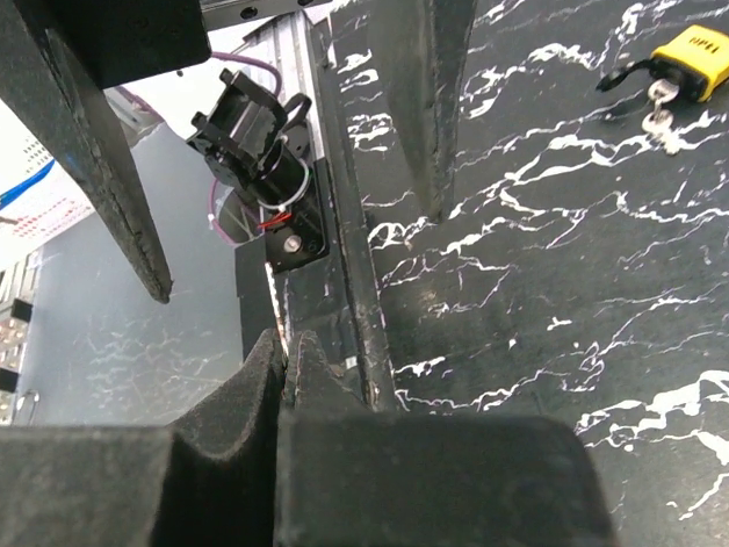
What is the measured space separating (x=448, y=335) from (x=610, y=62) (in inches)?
10.79

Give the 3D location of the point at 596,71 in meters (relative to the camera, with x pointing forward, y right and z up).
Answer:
(0.454, 0.198, 0.174)

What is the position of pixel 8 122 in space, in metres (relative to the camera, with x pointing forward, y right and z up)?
(0.989, -0.750, 0.319)

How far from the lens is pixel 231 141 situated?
0.42 metres

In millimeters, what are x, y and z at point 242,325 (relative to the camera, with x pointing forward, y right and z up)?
(505, -126, -54)

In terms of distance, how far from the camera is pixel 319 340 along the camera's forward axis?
0.46m

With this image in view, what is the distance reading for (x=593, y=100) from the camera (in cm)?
44.4

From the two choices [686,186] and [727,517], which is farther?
[686,186]

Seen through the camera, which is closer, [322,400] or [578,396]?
[322,400]

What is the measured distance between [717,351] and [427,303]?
194 mm

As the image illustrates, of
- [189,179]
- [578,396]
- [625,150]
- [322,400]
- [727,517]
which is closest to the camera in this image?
[322,400]

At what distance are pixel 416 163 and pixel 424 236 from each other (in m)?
0.29

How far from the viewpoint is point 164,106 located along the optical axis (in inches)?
16.12

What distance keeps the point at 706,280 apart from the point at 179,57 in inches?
13.75

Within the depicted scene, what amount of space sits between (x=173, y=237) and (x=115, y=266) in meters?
0.10

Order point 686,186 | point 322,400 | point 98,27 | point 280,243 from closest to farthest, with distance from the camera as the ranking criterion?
point 322,400, point 98,27, point 686,186, point 280,243

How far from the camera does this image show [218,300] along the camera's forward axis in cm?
53.7

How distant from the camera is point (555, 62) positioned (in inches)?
18.76

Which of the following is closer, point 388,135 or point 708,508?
point 708,508

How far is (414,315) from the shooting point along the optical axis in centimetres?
42.9

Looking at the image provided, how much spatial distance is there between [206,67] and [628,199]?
0.35m

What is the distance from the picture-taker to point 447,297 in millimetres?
423

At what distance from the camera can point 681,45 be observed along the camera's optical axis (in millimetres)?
397
